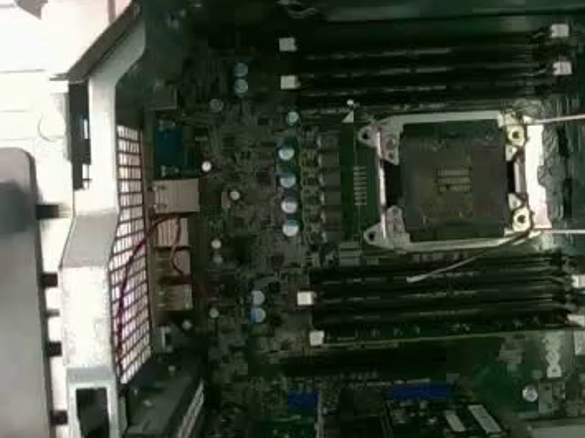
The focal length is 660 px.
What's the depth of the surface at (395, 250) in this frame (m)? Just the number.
0.358
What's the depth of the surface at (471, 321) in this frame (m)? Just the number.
0.359
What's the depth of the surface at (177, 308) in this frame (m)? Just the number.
0.348
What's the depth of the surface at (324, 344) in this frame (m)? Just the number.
0.350
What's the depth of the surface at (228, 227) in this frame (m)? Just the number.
0.360
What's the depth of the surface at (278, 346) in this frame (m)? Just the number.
0.364
